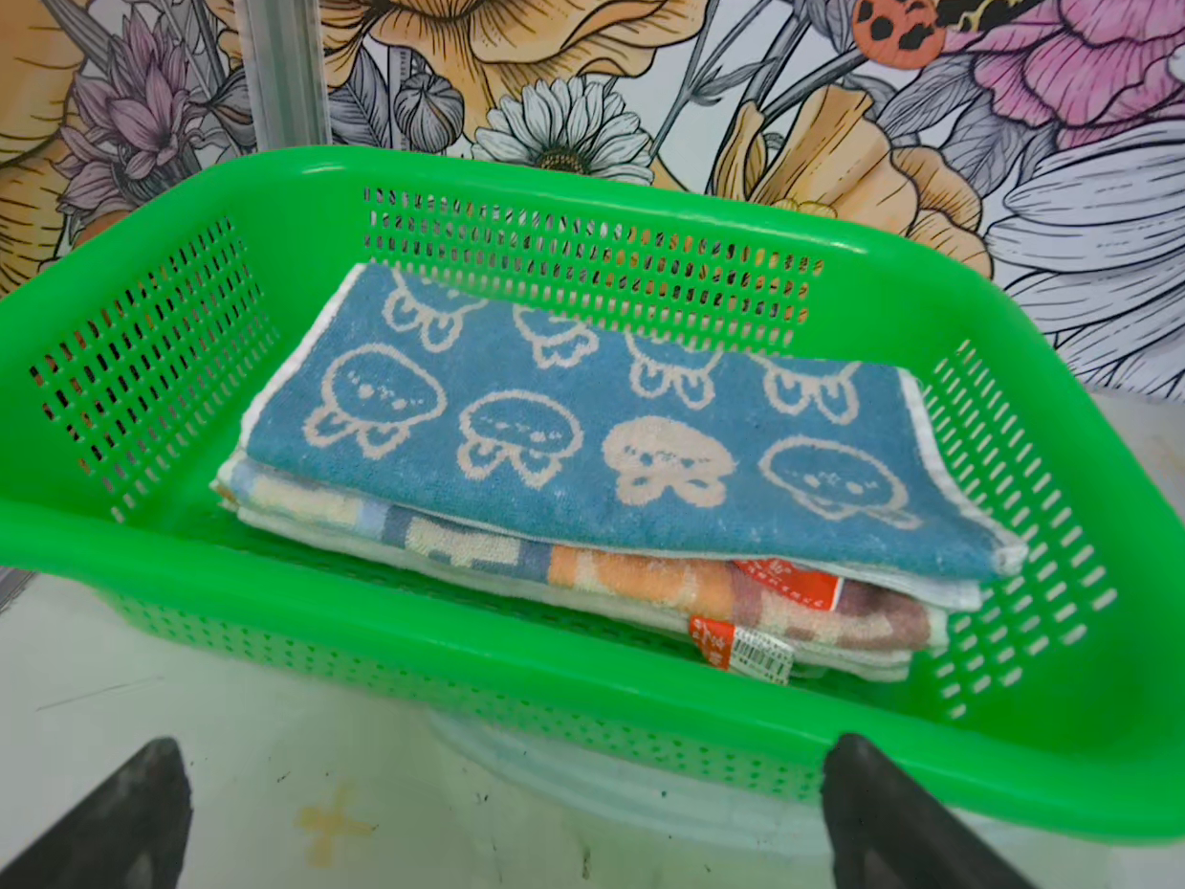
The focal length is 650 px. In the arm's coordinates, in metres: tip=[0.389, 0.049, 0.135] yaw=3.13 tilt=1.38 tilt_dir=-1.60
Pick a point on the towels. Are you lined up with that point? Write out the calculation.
Towels: at (587, 443)
Where the gripper would land, going straight down: below the picture
Gap right in the picture ≈ 0.039 m
Gap up in the picture ≈ 0.154 m
Picture right, in the arm's axes = (cos(yaw), sin(yaw)) = (cos(3.13), sin(3.13)) = (-1.000, 0.012)
Picture up, in the arm's axes = (-sin(yaw), cos(yaw)) = (-0.012, -1.000)
Move = gap right × picture right + gap up × picture up = 0.039 × (-1.000, 0.012) + 0.154 × (-0.012, -1.000) = (-0.041, -0.154) m
New position = tip + move = (0.389, 0.049) + (-0.041, -0.154) = (0.348, -0.105) m
Distance to move = √((-0.041)² + (-0.154)²) = 0.159 m
Lined up (within 0.02 m)? 0.159 ≥ 0.02, so no
